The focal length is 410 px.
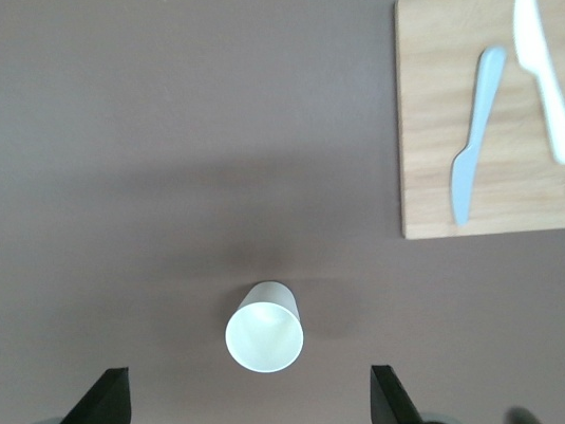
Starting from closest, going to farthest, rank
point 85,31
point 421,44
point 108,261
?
1. point 421,44
2. point 85,31
3. point 108,261

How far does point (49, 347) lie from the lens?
501mm

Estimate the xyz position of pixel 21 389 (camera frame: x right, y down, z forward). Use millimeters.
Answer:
(-340, 231, 516)

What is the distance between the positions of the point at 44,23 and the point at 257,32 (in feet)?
0.727

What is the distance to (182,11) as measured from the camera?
0.412 metres

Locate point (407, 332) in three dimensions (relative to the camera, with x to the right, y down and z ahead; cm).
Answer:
(14.4, 13.9, 46.9)

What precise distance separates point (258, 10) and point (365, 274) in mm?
298

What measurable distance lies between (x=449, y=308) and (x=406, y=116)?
0.220 meters

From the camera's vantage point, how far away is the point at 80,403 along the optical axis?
0.120 meters

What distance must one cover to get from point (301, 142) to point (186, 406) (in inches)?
14.07

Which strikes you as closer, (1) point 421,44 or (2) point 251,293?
(1) point 421,44

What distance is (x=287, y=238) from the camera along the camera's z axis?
0.454 m

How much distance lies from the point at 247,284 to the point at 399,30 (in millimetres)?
308

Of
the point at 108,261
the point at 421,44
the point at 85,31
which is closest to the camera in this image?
the point at 421,44

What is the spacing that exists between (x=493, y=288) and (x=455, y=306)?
0.149 ft

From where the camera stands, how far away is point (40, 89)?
0.436 meters

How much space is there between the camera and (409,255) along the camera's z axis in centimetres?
45.0

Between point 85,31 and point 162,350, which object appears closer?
point 85,31

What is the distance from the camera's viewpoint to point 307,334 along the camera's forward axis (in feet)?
1.569

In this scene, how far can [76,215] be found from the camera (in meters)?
0.463

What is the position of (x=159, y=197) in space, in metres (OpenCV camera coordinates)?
(-0.136, -0.016, 0.453)

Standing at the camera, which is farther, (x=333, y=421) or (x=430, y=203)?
(x=333, y=421)

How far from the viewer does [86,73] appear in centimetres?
43.0
